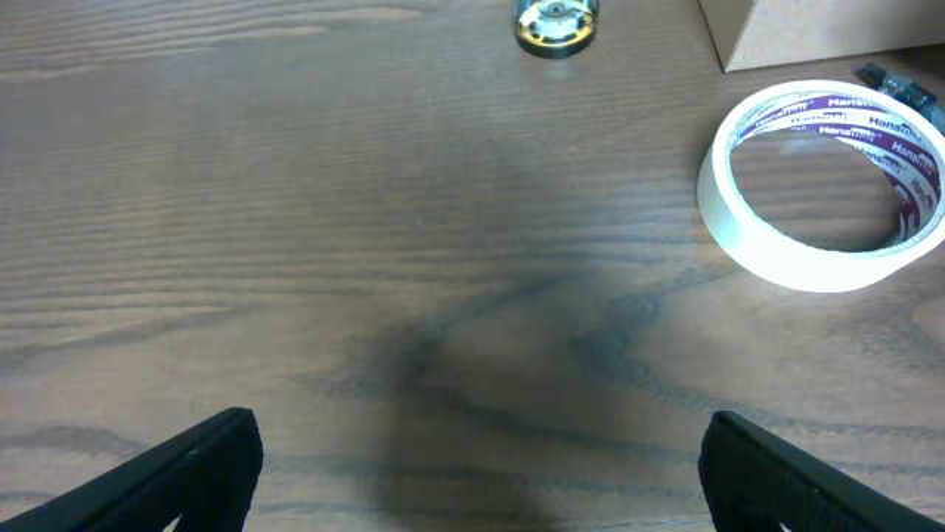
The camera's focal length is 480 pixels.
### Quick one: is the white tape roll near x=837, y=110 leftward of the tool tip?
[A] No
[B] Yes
[A]

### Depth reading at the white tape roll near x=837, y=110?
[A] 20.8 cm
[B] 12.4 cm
[A]

